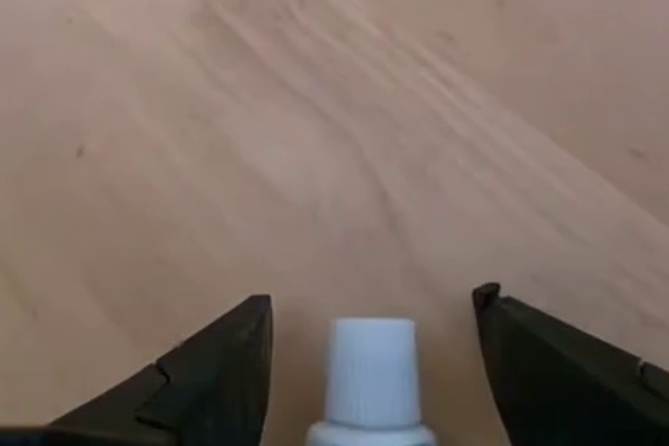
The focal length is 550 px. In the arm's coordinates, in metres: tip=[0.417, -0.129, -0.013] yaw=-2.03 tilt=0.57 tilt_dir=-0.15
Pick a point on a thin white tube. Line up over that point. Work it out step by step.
Thin white tube: at (369, 406)
Spot straight below the gripper: (374, 316)
Error right in the image ≈ 0.001 m
Error up in the image ≈ -0.014 m
Image right, in the arm's axes = (cos(yaw), sin(yaw)) = (cos(-2.03), sin(-2.03)) = (-0.443, -0.896)
Image up, in the arm's axes = (-sin(yaw), cos(yaw)) = (0.896, -0.443)
Move = error right · image right + error up · image up = 0.001 · (-0.443, -0.896) + (-0.014) · (0.896, -0.443) = (-0.013, 0.005) m
Goal = tip + move = (0.417, -0.129) + (-0.013, 0.005) = (0.404, -0.124) m
Distance to move = √((-0.013)² + 0.005²) = 0.014 m
Lined up before the move (within 0.02 m)? 0.014 < 0.02, so yes
